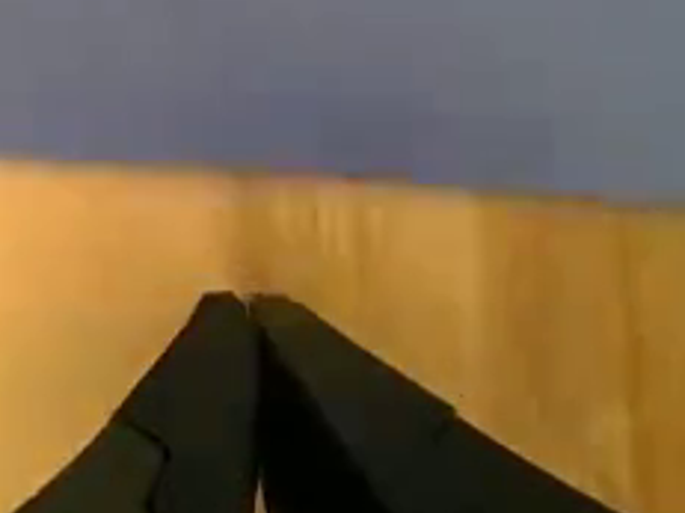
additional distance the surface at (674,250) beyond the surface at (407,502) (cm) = 5.4
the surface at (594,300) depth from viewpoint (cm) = 11.7
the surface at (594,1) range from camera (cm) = 11.9
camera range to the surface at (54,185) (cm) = 11.1
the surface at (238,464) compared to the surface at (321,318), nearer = surface at (238,464)
